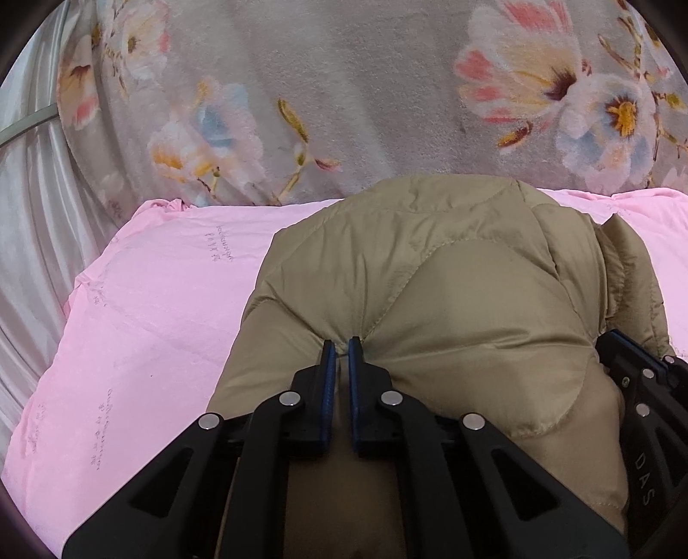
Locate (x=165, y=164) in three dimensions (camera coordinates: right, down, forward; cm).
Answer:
(-33.9, -22.1, 38.6)

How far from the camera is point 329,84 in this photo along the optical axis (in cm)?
24.9

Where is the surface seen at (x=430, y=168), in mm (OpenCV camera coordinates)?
(113, -144, 308)

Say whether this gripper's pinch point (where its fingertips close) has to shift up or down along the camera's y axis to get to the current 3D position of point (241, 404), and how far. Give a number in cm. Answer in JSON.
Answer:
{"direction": "down", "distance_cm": 2.0}

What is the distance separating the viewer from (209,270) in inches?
10.93

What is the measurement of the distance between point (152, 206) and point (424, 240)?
57.4 cm

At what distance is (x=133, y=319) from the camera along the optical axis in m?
0.233

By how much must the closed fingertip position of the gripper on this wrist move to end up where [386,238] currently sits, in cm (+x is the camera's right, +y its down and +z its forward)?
(2.2, -5.6, 0.0)

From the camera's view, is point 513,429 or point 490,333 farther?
point 490,333

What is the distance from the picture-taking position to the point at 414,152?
0.296m

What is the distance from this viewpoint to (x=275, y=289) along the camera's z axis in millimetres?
153

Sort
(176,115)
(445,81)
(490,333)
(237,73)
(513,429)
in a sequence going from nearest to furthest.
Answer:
(513,429) → (490,333) → (445,81) → (237,73) → (176,115)

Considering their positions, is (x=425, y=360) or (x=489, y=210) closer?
(x=425, y=360)

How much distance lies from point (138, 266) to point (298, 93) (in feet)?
1.028

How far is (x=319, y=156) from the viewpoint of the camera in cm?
33.1

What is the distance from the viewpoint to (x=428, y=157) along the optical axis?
0.972ft

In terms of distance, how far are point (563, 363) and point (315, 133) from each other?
34.4 centimetres

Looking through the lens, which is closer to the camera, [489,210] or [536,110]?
[489,210]

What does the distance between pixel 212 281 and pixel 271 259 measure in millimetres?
123

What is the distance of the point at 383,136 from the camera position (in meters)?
0.289

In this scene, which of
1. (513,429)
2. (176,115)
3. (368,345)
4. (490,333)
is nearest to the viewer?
(513,429)

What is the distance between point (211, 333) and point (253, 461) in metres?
0.196

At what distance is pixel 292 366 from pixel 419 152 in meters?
0.292

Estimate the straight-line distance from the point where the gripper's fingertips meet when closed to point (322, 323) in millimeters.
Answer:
17

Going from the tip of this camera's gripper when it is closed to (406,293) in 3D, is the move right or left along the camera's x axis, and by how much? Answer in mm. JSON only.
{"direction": "right", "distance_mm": 28}

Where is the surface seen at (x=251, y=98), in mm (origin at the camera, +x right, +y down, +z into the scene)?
(-121, -240, 275)

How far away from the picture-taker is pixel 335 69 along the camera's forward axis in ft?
0.762
